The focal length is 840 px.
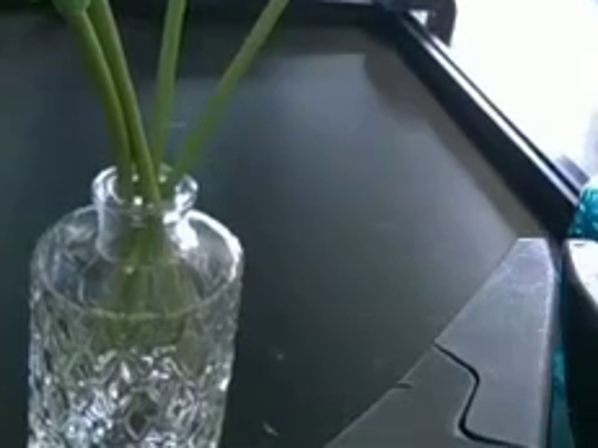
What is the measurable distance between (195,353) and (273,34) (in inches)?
17.15

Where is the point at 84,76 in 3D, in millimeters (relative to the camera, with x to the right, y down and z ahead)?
(-132, -95, 572)

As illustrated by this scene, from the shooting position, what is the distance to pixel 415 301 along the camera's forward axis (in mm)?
415

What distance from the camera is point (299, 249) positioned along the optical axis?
1.446ft

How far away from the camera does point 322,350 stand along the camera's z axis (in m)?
0.379

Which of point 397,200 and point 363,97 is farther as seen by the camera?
point 363,97

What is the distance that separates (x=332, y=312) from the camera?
40.2 cm

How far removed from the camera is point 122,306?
0.887ft

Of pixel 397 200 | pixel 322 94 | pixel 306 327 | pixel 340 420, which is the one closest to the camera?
pixel 340 420

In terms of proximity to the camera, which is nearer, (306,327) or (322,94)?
(306,327)

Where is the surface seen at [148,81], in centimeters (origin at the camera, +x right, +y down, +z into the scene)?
(-9.4, -9.4, 57.8)

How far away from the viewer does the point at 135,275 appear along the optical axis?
0.268 m

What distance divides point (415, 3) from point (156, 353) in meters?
0.522

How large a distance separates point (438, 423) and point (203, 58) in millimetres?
579

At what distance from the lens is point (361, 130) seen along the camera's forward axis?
561mm

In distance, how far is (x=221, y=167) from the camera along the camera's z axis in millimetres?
497

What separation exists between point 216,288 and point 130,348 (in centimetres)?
3.0

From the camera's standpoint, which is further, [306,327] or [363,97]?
[363,97]

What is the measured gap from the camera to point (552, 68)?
116.10 inches

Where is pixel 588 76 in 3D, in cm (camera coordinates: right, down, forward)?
(106.3, -54.1, 294.9)

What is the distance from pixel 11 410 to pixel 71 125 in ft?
0.714

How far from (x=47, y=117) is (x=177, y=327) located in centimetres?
28.2

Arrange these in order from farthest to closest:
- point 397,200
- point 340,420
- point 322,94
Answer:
1. point 322,94
2. point 397,200
3. point 340,420
